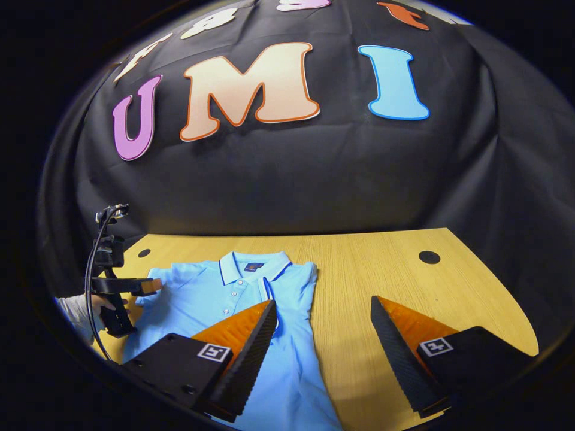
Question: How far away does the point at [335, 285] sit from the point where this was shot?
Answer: About 33 centimetres from the camera.

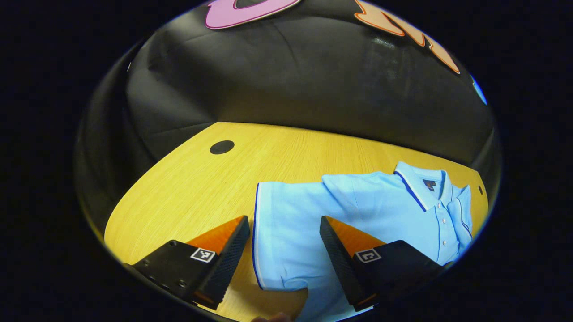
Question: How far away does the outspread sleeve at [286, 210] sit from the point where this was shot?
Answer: About 15 centimetres from the camera.

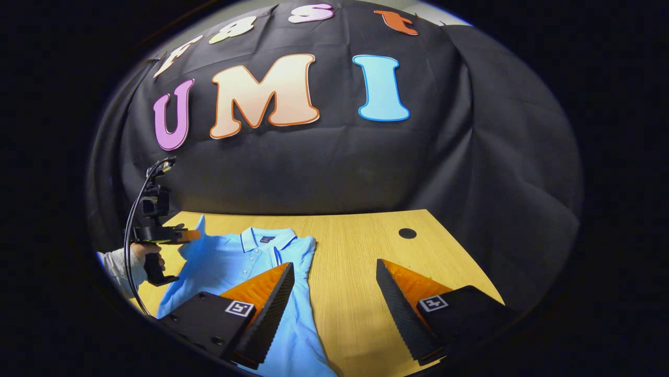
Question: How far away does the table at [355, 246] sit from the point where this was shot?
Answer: About 41 centimetres from the camera.

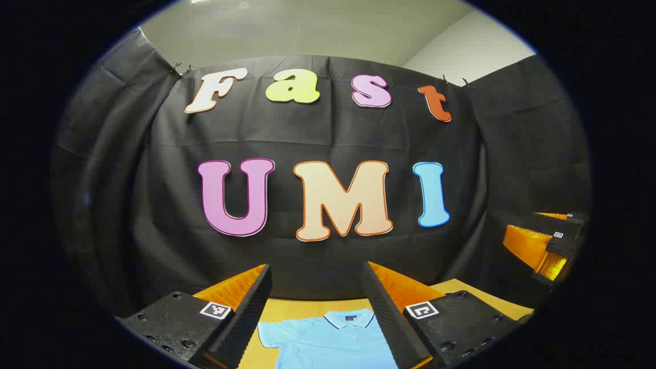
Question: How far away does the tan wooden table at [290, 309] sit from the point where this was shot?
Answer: About 50 centimetres from the camera.

